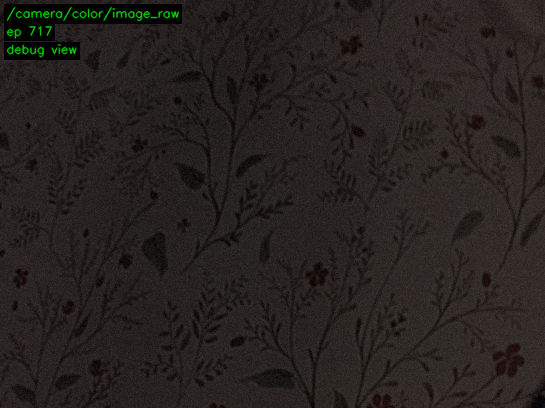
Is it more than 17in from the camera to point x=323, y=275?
nope
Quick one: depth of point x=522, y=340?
around 10.4in
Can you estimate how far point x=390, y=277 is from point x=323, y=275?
around 1.6in
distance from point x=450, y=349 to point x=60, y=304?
around 10.6in
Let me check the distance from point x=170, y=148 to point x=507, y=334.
around 10.6in
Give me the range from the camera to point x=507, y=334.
around 10.6in
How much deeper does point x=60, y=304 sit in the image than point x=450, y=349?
around 3.6in
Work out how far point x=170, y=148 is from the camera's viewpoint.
around 15.7in
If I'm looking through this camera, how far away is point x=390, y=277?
around 12.0in
